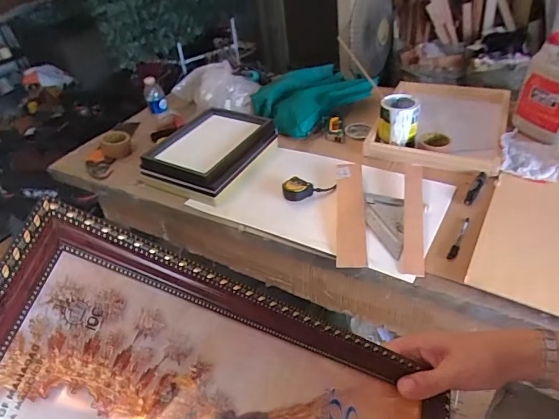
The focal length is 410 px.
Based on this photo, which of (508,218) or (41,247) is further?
(508,218)

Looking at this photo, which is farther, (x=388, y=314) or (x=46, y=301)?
(x=388, y=314)

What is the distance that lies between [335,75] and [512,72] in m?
0.911

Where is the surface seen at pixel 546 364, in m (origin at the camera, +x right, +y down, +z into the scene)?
(0.248, 0.145, 0.380)

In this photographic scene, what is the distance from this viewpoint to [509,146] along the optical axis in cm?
110.6

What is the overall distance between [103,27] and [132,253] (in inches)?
75.88

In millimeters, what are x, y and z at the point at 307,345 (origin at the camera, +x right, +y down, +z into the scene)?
(23, 112, 336)

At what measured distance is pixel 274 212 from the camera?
100.2cm

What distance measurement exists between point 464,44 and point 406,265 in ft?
5.963

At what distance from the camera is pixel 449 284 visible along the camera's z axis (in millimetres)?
804

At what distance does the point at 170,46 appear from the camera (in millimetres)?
2263

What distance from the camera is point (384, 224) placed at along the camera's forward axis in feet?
3.107

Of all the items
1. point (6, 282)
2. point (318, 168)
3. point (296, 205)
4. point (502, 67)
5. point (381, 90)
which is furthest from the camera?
point (502, 67)

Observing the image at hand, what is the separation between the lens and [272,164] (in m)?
1.155

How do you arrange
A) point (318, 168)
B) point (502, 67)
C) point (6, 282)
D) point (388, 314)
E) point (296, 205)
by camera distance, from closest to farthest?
1. point (6, 282)
2. point (388, 314)
3. point (296, 205)
4. point (318, 168)
5. point (502, 67)

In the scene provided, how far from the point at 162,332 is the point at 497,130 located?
1.511 metres

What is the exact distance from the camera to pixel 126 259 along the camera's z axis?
0.273m

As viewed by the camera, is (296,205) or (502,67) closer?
(296,205)

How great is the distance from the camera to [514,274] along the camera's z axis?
822 mm

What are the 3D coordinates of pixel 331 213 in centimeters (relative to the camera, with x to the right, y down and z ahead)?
(13.0, 0.9, 101.9)

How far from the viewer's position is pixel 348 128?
130.8 centimetres

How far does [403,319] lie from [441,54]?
69.20 inches

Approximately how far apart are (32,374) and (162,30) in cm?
222.8
